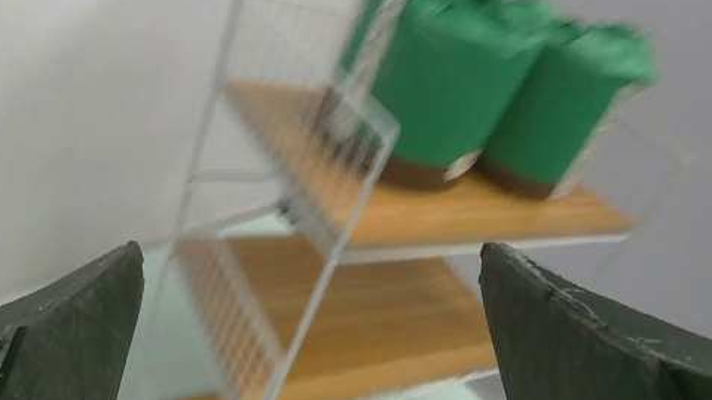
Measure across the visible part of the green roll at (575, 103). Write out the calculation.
Real span ≈ 13.7 cm
Edge pixels: (521, 192), (622, 26)
Span in pixels = √((622 - 521)² + (192 - 26)²) = 194 px
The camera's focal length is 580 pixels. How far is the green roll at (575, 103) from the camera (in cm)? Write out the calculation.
Distance from the camera = focal length × real span / span in pixels = 580 × 13.7 / 194 = 41.0 cm
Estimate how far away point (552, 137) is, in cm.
41.3
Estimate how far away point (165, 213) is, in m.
0.88
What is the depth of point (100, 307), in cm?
12.1
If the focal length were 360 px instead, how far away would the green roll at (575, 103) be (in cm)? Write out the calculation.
Distance from the camera = focal length × real span / span in pixels = 360 × 13.7 / 194 = 25.4 cm
